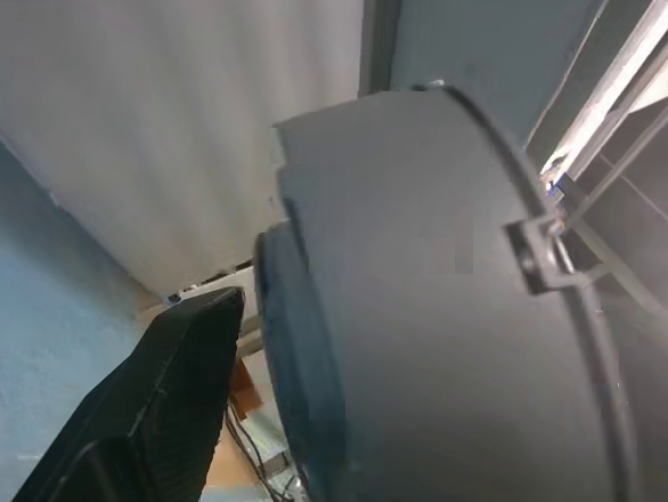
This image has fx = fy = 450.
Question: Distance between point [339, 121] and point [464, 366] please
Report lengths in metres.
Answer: 0.046 metres

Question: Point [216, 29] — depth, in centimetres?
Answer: 50.0 centimetres

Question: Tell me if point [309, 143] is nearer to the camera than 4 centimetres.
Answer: nope

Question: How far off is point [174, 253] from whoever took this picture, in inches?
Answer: 32.2 inches

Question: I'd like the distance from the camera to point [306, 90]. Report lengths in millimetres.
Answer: 631 millimetres

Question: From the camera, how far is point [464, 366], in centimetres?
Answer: 6.3 centimetres

